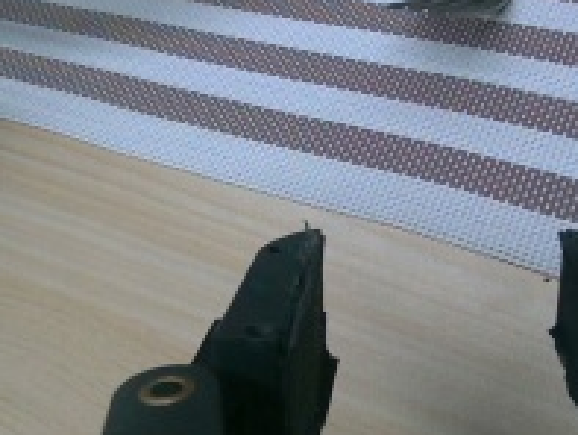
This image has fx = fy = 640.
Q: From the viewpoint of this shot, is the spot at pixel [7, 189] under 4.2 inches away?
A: no
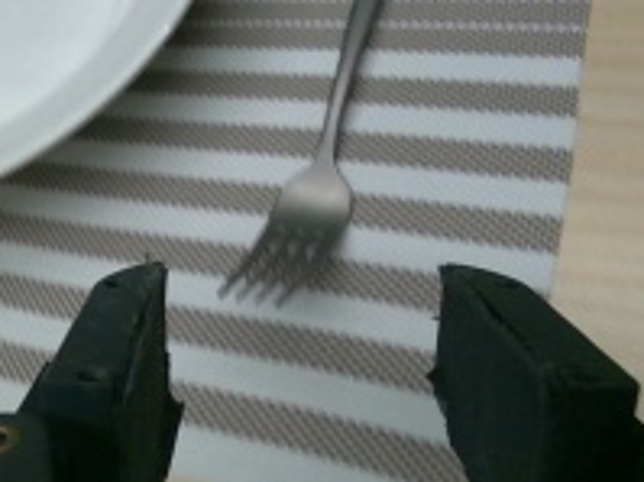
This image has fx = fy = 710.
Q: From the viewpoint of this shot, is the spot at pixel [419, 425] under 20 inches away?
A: yes
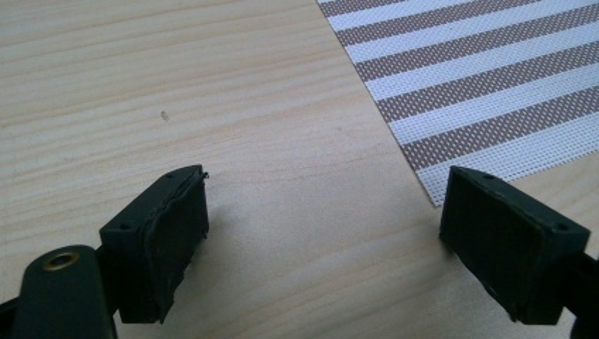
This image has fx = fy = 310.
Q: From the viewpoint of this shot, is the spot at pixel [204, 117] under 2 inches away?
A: no
